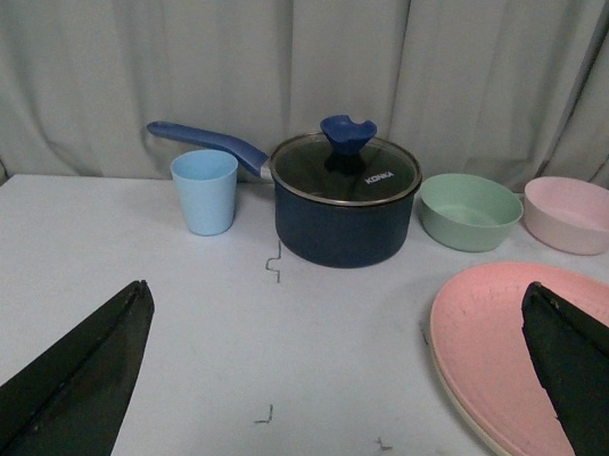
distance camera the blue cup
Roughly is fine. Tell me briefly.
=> About 20 in from the camera.
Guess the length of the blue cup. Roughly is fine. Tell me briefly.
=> 4 in.
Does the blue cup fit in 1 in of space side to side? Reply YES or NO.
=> NO
